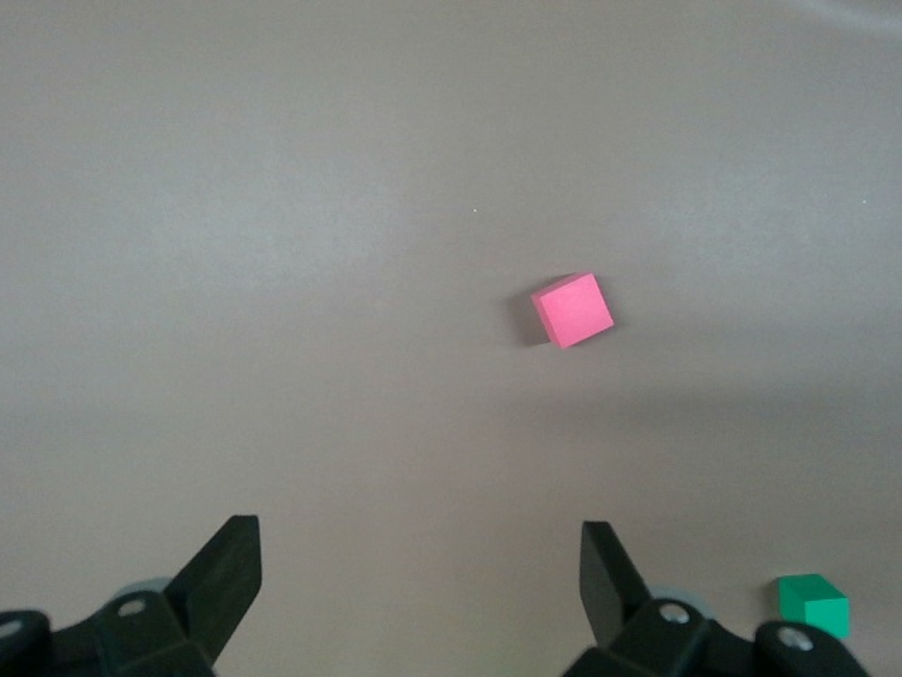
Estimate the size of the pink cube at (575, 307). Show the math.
Real span ≈ 6.5 cm
Opposite edges: (543, 323), (601, 296)
Apparent span = √((601 - 543)² + (323 - 296)²) = 64 px
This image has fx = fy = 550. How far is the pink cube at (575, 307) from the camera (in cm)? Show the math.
Distance = focal length × real span / apparent span = 550 × 6.5 / 64 = 55.9 cm
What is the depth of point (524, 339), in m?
0.621
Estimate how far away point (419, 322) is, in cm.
61.7
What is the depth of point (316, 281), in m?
0.610
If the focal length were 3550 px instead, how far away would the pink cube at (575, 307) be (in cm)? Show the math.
Distance = focal length × real span / apparent span = 3550 × 6.5 / 64 = 360.5 cm
